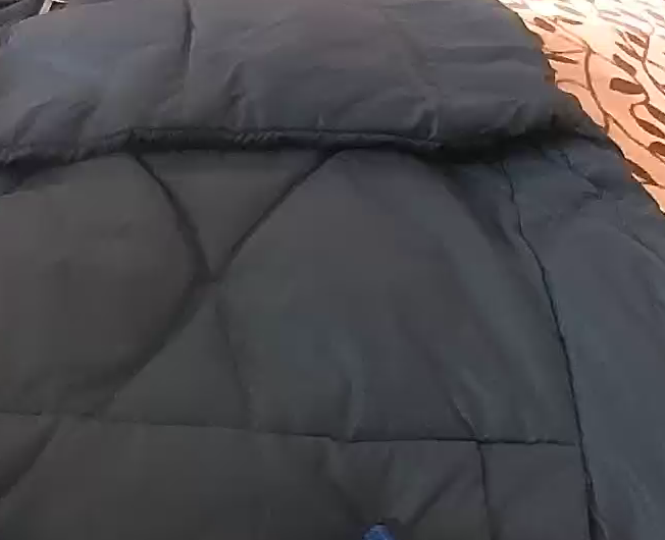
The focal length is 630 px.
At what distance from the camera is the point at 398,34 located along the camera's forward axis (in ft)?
0.800

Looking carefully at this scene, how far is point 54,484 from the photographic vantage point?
4.15 inches

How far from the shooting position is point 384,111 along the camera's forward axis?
0.205 m

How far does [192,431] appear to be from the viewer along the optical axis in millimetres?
117

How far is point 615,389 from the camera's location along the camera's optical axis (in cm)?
13.9

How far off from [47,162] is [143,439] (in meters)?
0.129

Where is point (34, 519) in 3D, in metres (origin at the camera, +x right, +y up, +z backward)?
(-0.054, -0.046, -0.100)

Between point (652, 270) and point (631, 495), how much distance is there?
0.081 metres

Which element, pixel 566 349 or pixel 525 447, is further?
pixel 566 349

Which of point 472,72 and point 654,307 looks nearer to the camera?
point 654,307

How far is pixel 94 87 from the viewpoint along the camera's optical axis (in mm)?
211

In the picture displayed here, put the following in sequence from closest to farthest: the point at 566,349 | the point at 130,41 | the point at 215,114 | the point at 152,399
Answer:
the point at 152,399 < the point at 566,349 < the point at 215,114 < the point at 130,41

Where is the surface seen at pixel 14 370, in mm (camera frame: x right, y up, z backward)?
(-69, -21, -123)

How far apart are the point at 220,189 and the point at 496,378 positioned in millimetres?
97

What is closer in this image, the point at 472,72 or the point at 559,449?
the point at 559,449

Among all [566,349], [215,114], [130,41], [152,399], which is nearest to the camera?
[152,399]

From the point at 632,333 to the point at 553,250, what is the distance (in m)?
0.036

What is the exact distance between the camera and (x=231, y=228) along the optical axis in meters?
0.171

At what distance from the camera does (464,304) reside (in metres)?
0.155

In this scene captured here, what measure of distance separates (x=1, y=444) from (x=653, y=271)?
182mm

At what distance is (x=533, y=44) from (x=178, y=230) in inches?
7.02

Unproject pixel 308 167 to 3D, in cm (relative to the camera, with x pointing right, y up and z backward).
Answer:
(-0.7, 3.2, -19.6)

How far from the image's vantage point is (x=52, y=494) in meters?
0.104
